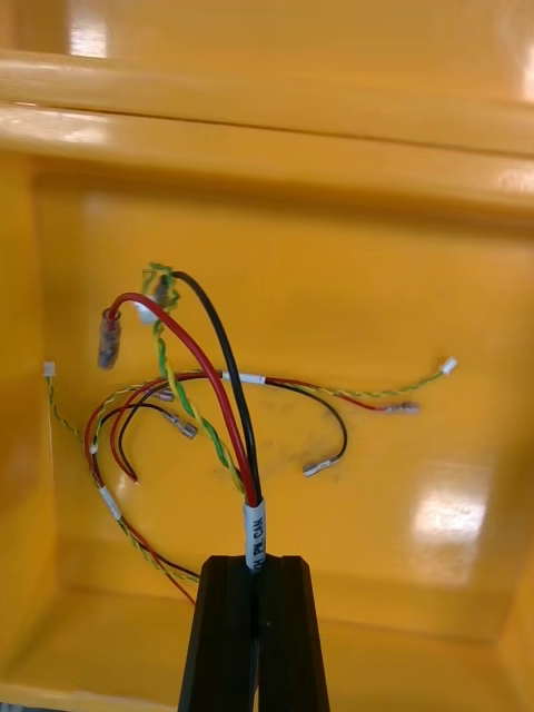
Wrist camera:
Prompt: distance camera the spot at (491, 300)
Response: 21.9 cm.

Prompt: How far away does the spot at (441, 512) sit from the point where this was shot?
Response: 26.1 cm.

Prompt: Let me know the depth of the spot at (448, 685).
Response: 26.9 cm.

Prompt: the spot at (471, 38) or the spot at (90, 310) nearer to camera
Response: The spot at (471, 38).

